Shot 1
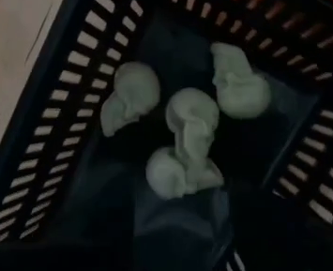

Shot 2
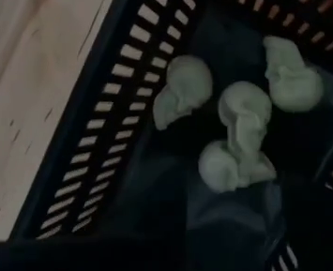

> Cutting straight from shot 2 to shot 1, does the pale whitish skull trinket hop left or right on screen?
left
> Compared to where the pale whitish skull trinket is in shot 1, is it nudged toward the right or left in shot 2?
right
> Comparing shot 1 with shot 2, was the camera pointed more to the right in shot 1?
yes
